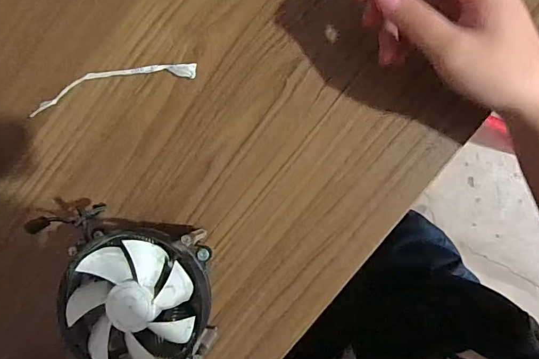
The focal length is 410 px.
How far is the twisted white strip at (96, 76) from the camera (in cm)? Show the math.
Edges: (30, 113), (196, 72)
Physical size: about 13.5 cm
Size in pixels = sqrt((196 - 30)^2 + (113 - 72)^2) = 171 px
Depth = focal length * physical size / size in pixels = 410 * 13.5 / 171 = 32.4 cm
